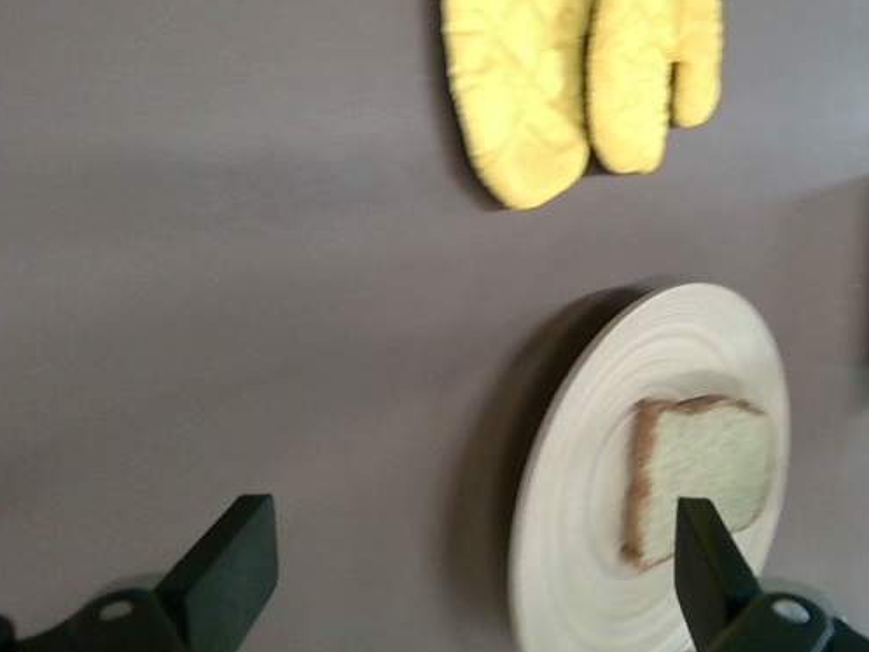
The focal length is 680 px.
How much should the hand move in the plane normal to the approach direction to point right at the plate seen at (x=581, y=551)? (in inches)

Right by 2.0 in, then down by 5.4 in.

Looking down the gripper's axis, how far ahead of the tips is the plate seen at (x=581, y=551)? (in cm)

About 26.5 cm.

